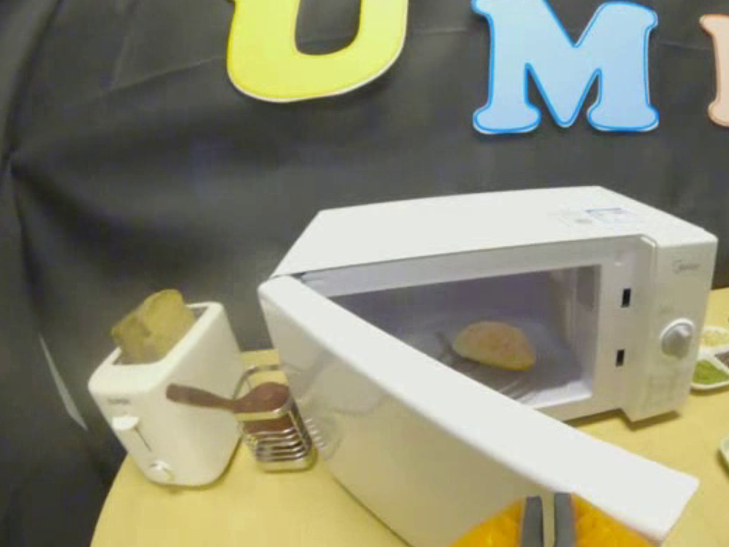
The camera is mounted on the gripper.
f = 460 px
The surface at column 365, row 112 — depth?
0.707 metres
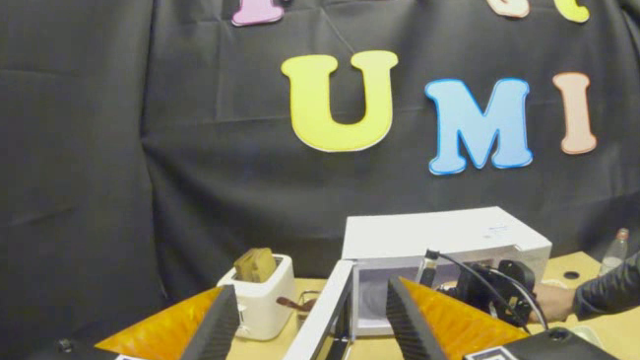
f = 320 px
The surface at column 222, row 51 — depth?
0.902 metres
